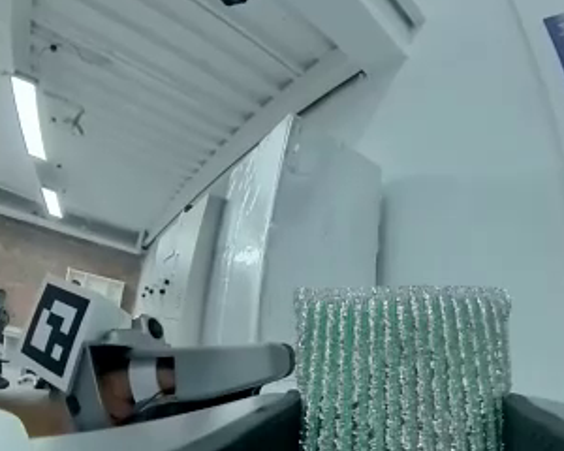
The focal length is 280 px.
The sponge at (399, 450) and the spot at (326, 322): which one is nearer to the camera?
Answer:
The nearer one is the sponge at (399, 450).
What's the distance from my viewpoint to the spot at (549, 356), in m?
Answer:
Estimated at 0.381 metres.
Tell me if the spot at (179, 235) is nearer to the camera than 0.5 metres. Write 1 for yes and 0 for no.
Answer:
0
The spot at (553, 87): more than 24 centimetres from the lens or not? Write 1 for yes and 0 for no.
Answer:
1
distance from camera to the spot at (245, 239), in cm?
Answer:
77.8 centimetres from the camera.
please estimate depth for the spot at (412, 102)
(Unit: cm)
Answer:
Approximately 102.7 centimetres.
